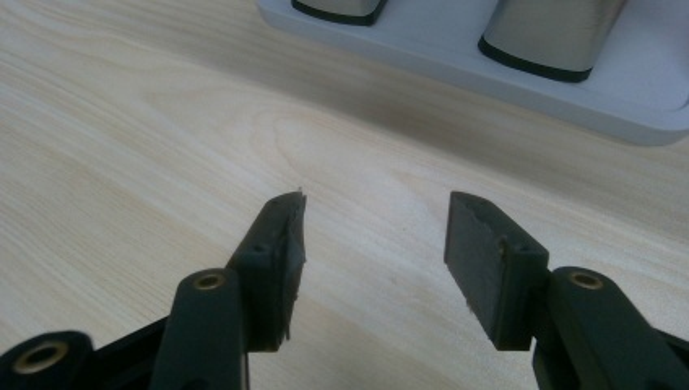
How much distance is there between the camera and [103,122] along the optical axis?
20.5 centimetres

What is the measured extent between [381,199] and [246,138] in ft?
0.257

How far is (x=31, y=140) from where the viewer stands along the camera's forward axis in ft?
0.686

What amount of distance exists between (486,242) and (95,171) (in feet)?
0.673

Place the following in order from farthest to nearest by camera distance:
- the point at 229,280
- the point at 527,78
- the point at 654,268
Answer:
the point at 527,78
the point at 654,268
the point at 229,280

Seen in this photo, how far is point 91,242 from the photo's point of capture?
0.177m

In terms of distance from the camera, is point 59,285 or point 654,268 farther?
point 59,285

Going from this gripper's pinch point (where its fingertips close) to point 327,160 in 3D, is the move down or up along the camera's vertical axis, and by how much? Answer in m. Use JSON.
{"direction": "up", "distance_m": 0.023}

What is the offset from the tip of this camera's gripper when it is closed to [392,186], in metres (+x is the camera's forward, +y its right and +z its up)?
(0.047, 0.013, 0.011)

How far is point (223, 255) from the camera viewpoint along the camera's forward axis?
0.162 meters

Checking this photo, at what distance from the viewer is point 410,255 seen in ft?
0.482

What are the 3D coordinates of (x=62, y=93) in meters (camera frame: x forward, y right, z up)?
(0.219, -0.176, 0.064)

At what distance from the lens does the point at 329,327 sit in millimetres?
143

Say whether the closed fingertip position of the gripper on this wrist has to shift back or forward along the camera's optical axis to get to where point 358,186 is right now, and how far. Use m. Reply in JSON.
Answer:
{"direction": "forward", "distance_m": 0.050}

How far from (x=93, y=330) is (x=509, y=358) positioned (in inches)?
6.97

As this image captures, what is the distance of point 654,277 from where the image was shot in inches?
5.03

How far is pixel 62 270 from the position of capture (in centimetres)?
17.4

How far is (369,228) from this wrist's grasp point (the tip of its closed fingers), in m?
0.043

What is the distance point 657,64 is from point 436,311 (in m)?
0.147

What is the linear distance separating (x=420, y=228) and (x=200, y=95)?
143 mm

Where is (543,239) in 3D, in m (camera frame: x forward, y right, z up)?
(0.139, 0.079, -0.018)

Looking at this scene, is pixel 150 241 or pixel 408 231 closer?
pixel 408 231

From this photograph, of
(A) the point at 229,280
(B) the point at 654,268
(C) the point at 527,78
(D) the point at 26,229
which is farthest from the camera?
(D) the point at 26,229

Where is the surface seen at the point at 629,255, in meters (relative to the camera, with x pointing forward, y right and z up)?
(0.132, 0.107, -0.023)

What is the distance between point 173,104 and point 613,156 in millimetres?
220

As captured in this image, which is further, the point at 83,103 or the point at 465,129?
the point at 83,103

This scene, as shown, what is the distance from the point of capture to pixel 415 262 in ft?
0.478
